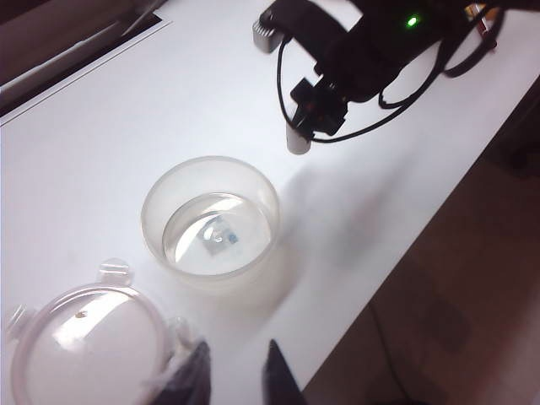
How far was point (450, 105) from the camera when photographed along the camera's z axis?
631mm

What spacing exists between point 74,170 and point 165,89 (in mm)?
188

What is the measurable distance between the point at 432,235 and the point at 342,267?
0.95 m

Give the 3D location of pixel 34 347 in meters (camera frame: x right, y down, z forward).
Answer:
(-0.263, 0.156, 0.416)

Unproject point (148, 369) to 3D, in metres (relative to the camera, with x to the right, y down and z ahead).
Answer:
(-0.138, 0.179, 0.413)

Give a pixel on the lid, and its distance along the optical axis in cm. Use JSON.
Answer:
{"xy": [85, 349], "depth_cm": 41.9}

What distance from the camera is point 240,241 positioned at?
1.617 feet

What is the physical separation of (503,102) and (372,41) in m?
0.44

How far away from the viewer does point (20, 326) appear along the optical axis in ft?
1.40

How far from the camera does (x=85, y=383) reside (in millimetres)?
403

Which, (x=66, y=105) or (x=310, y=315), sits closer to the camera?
(x=310, y=315)

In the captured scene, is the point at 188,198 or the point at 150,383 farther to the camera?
the point at 188,198

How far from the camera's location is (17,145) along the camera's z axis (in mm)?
543

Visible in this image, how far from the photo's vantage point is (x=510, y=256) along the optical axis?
1299mm

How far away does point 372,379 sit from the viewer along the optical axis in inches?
42.78

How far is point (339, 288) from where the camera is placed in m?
0.47

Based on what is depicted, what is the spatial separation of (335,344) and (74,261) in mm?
327

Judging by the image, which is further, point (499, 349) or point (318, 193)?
point (499, 349)
